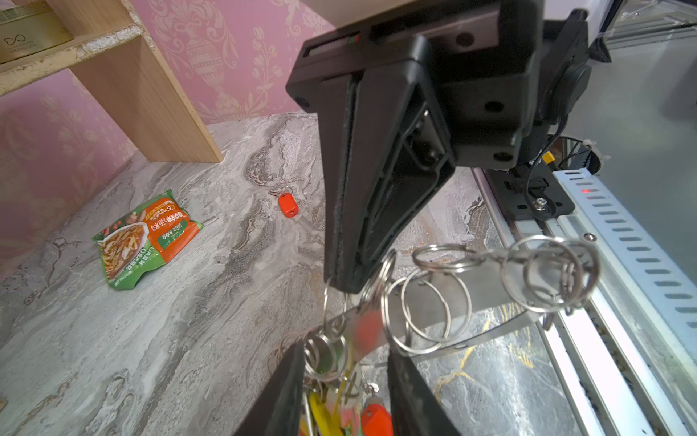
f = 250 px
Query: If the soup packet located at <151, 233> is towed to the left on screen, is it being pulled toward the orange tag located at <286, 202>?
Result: no
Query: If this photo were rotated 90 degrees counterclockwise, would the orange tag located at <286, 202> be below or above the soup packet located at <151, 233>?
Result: above
